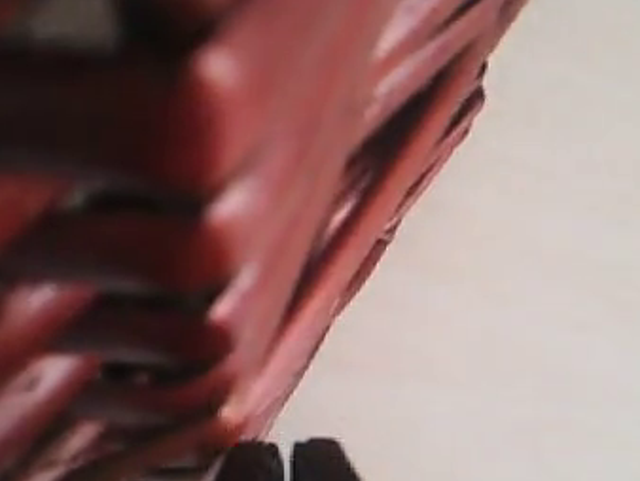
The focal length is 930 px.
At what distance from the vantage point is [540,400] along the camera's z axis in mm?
298

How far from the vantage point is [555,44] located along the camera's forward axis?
356 millimetres

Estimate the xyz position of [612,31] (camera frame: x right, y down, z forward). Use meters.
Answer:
(0.111, -0.080, 0.361)

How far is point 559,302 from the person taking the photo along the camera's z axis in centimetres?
31.2

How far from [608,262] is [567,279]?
0.65 inches

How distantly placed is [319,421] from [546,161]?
0.797ft

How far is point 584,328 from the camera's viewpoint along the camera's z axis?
30.9 cm

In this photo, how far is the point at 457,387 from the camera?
296mm

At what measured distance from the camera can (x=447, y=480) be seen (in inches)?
11.16

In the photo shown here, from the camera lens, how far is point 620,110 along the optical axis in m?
0.35

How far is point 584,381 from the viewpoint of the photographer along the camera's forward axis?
0.30 metres

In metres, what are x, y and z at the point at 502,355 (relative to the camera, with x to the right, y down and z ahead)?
(0.058, 0.036, 0.302)

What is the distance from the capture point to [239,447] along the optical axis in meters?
0.10

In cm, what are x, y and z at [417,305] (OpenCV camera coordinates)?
(3.1, 2.1, 30.5)

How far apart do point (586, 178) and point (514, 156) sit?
0.085 feet
